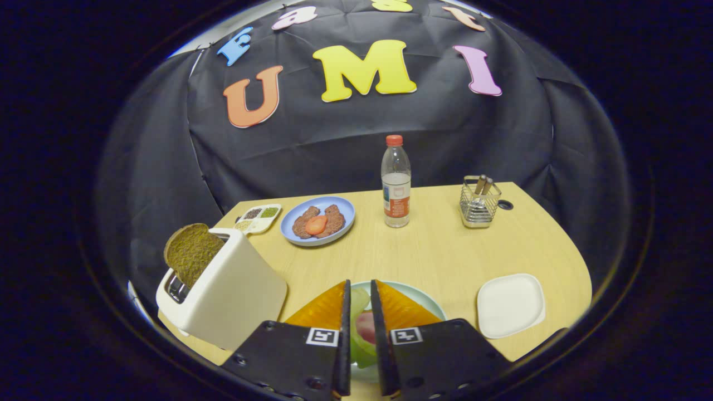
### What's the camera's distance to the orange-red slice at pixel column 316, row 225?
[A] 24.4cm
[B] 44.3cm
B

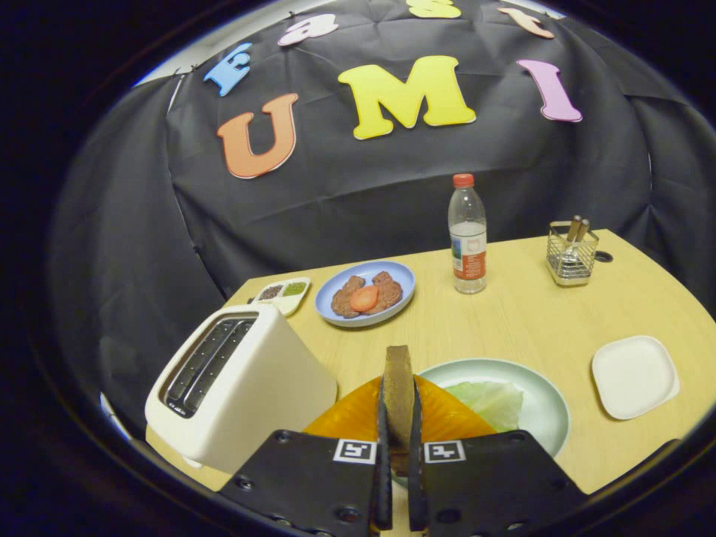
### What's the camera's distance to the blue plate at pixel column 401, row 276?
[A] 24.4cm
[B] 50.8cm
B

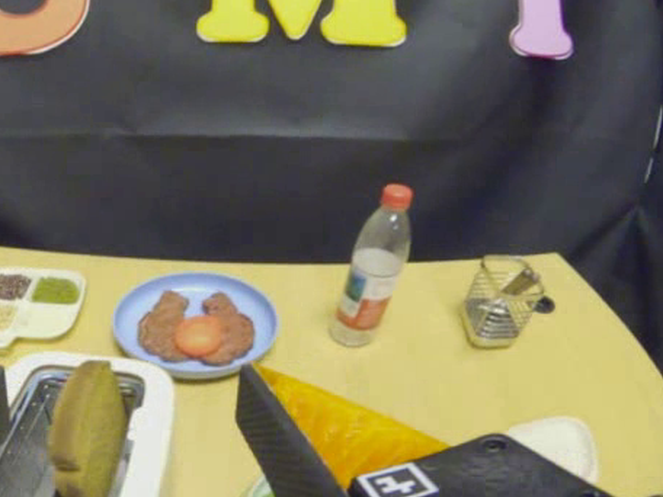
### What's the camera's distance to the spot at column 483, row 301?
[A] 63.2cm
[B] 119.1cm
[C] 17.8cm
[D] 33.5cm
A

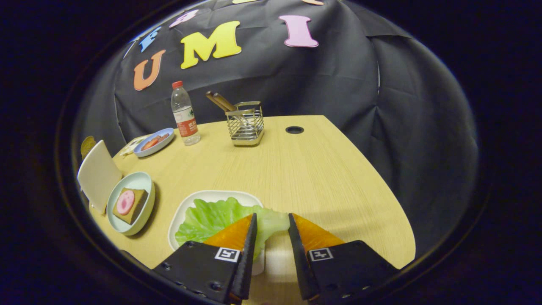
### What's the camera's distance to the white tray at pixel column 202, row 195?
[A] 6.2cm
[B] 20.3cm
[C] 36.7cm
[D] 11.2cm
B

